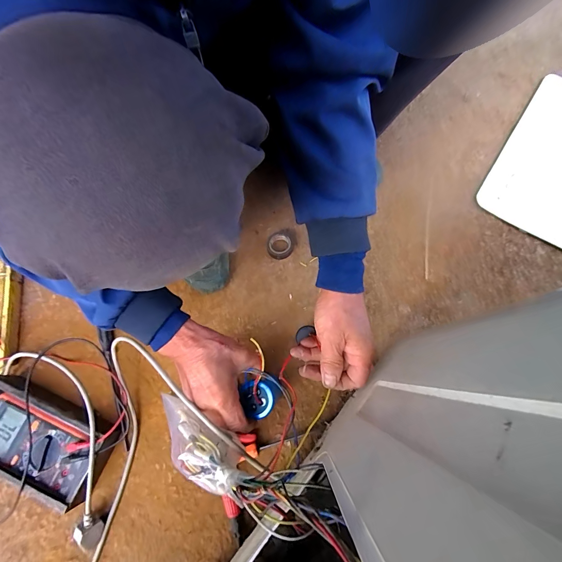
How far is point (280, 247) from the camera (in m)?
0.55
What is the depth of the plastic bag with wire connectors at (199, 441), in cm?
36.3
